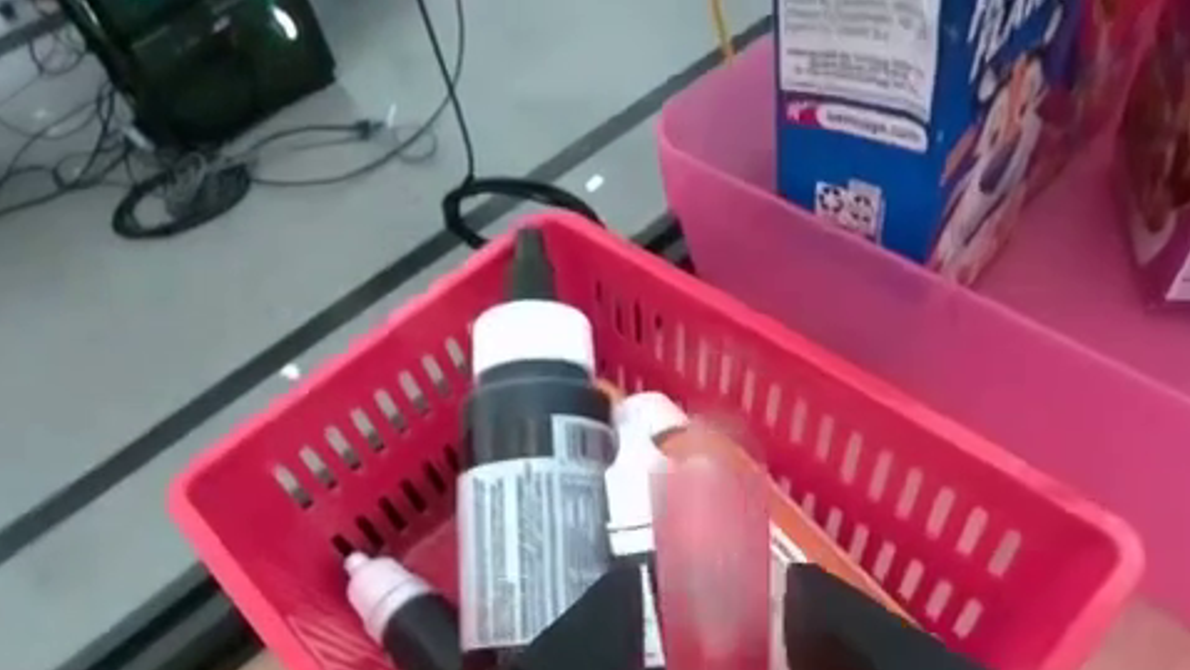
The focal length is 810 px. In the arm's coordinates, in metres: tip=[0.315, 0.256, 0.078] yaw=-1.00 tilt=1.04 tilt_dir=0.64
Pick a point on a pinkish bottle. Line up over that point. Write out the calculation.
Pinkish bottle: pixel (705, 616)
Where the gripper would land: (708, 591)
Error right in the picture ≈ 0.000 m
Error up in the picture ≈ -0.009 m
Picture right, in the arm's axes = (cos(yaw), sin(yaw)) = (cos(-1.00), sin(-1.00)) = (0.540, -0.841)
Picture up, in the arm's axes = (-sin(yaw), cos(yaw)) = (0.841, 0.540)
Move = error right * picture right + error up * picture up = 0.000 * (0.540, -0.841) + (-0.009) * (0.841, 0.540) = (-0.008, -0.005) m
New position = tip + move = (0.315, 0.256) + (-0.008, -0.005) = (0.307, 0.251) m
Length of the move = sqrt((-0.008)^2 + (-0.005)^2) = 0.009 m
Lined up before moving (within 0.02 m)? 0.009 < 0.02, so yes
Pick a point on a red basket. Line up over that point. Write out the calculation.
Red basket: pixel (1002, 534)
Where the gripper would land: (708, 591)
Error right in the picture ≈ 0.052 m
Error up in the picture ≈ 0.026 m
Picture right, in the arm's axes = (cos(yaw), sin(yaw)) = (cos(-1.00), sin(-1.00)) = (0.540, -0.841)
Picture up, in the arm's axes = (-sin(yaw), cos(yaw)) = (0.841, 0.540)
Move = error right * picture right + error up * picture up = 0.052 * (0.540, -0.841) + 0.026 * (0.841, 0.540) = (0.050, -0.030) m
New position = tip + move = (0.315, 0.256) + (0.050, -0.030) = (0.365, 0.226) m
Length of the move = sqrt(0.050^2 + (-0.030)^2) = 0.058 m
Lined up before moving (within 0.02 m)? 0.058 >= 0.02, so no
